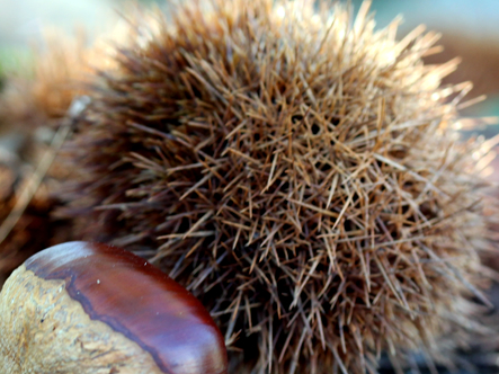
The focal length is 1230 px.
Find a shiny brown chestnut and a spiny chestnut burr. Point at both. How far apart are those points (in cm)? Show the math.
Shiny brown chestnut: pixel (105, 348), depth ≈ 13.9 cm
Spiny chestnut burr: pixel (292, 179), depth ≈ 15.2 cm
Offset in the image plane ≈ 2.9 cm
Depth offset = 15.2 − 13.9 = 1.3 cm
Total distance = √(offset in the image plane² + depth offset²) = √(2.9² + 1.3²) = 3.2 cm
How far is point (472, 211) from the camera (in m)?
0.163
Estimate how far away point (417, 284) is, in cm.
15.9
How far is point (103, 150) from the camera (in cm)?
16.2
